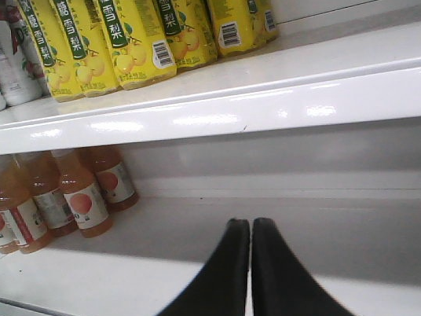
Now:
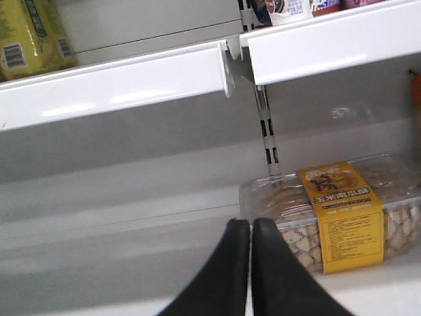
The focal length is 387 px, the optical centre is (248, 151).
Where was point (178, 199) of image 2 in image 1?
[365, 174]
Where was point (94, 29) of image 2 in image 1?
out of view
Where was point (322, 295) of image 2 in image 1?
on the gripper
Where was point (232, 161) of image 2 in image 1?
out of view
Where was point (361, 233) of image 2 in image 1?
out of view
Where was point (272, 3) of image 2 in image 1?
out of view
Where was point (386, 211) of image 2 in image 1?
out of view
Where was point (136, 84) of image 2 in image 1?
[379, 95]
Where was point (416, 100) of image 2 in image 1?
out of view
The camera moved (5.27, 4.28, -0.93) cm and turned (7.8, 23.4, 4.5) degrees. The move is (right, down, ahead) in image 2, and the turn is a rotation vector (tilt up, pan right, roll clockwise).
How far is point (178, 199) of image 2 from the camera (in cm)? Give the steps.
Same point in image 1: (365, 174)
Lens distortion: small
Without the rotation = (365, 174) rotated by (-7.8, -23.4, -4.5) degrees = (207, 223)
Disparity in x = 207 - 178 = 29 px
Pixels from centre = 207 - 248 = -41 px
Depth = (focal length · move right - pixels from centre · move ahead) / disparity = (387 · 5.27 - (-41) · (-0.93)) / 29 = (2039.49 - 38.13) / 29 = 2001.36 / 29 = 69.0 cm
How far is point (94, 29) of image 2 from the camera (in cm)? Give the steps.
Same point in image 1: out of view, so can't triangulate
Depth ≈ 60.0 cm
